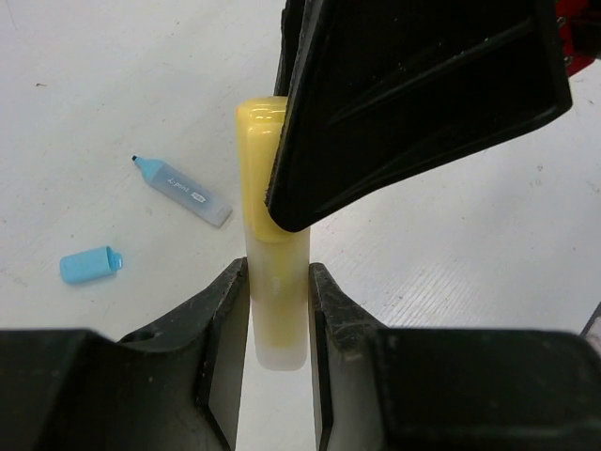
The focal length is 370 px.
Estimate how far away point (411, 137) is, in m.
0.098
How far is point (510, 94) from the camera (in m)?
0.087
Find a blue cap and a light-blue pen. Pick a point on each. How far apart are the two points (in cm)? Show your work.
Blue cap: at (95, 263), depth ≈ 29.8 cm
Light-blue pen: at (165, 178), depth ≈ 32.5 cm
Offset in the image plane ≈ 8.7 cm
Depth offset = 32.5 - 29.8 = 2.7 cm
Distance = √(offset in the image plane² + depth offset²) = √(8.7² + 2.7²) = 9.1 cm
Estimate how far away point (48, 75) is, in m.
0.364
